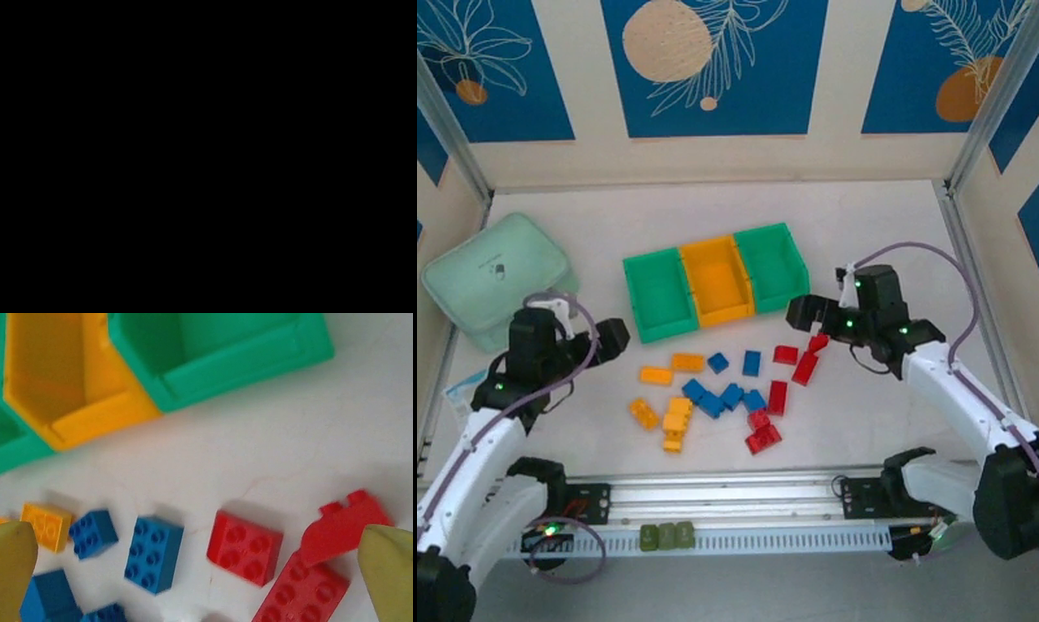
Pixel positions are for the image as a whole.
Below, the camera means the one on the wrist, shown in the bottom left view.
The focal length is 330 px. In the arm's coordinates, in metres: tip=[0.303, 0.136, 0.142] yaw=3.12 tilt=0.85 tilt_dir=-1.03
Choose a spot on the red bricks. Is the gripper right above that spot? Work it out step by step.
Red bricks: at (244, 545)
Going straight down, the gripper lands at: (306, 516)
Gap right in the picture ≈ -0.035 m
Gap up in the picture ≈ -0.018 m
Picture right, in the arm's axes = (cos(yaw), sin(yaw)) = (cos(3.12), sin(3.12)) = (-1.000, 0.022)
Picture up, in the arm's axes = (-sin(yaw), cos(yaw)) = (-0.022, -1.000)
Move = gap right × picture right + gap up × picture up = -0.035 × (-1.000, 0.022) + (-0.018) × (-0.022, -1.000) = (0.035, 0.017) m
Target = tip + move = (0.303, 0.136) + (0.035, 0.017) = (0.338, 0.153) m
Length of the move = √(0.035² + 0.017²) = 0.039 m
Lined up (within 0.02 m)? 0.039 ≥ 0.02, so no
